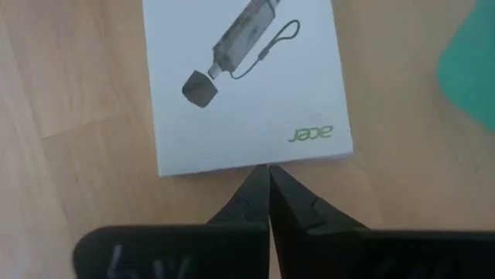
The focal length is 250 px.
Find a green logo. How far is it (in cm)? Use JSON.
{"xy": [305, 134], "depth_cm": 10.9}
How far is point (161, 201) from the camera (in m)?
0.12
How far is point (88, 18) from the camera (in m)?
0.12
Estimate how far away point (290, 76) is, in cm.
10.7
